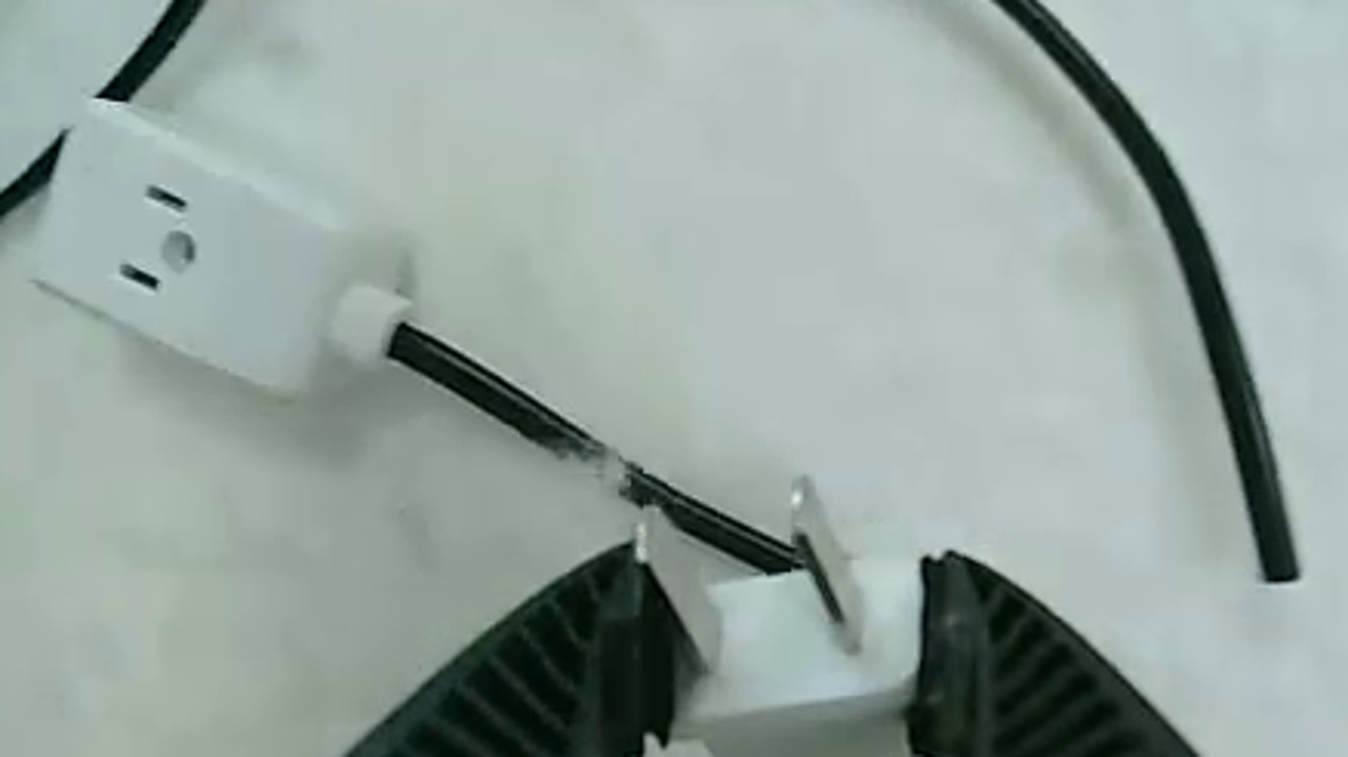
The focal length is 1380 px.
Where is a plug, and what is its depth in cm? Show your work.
Position in the image: (223, 263)
Edges: (54, 184), (388, 334)
Size in the image = sqrt((388 - 54)^2 + (334 - 184)^2) = 366 px
True size ≈ 5.5 cm
Distance from the camera = focal length * true size / size in the image = 1380 * 5.5 / 366 = 20.7 cm
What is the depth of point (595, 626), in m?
0.119
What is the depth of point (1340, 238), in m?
0.171
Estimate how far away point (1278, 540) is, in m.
0.168
